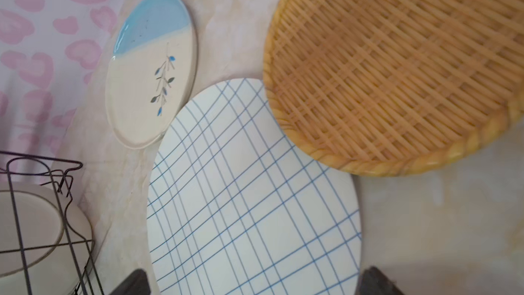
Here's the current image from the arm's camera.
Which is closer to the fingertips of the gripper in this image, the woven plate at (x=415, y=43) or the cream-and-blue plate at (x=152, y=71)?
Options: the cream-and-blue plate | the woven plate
the woven plate
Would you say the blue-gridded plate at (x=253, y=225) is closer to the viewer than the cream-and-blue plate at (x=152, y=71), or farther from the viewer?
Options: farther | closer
closer
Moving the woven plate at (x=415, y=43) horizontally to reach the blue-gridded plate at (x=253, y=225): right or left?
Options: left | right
left
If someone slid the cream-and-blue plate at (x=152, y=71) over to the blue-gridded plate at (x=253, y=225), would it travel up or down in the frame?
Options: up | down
down
